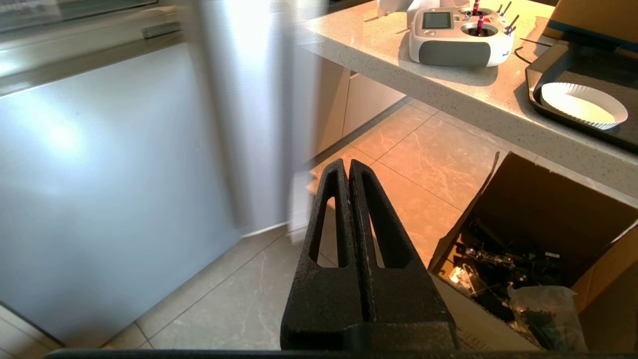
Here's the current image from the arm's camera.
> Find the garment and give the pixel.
Garment not visible.
> Locate an open cardboard box and estimate the distance from the camera (inches).
539,220, 37 in
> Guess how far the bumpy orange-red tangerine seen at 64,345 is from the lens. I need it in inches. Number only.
No bumpy orange-red tangerine in view.
